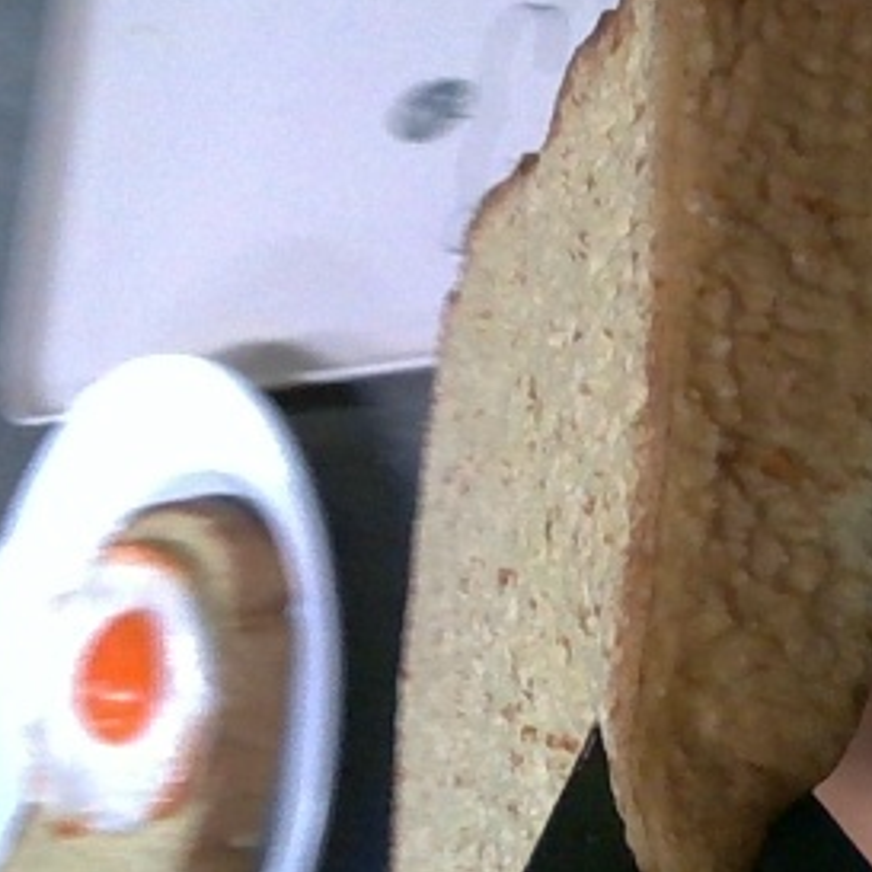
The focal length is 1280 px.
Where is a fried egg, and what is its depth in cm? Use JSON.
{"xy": [132, 650], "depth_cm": 38.6}
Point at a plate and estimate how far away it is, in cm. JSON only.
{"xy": [161, 429], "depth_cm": 41.8}
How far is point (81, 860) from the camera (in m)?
0.390
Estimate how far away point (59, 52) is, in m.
0.592
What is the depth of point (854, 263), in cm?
8.0
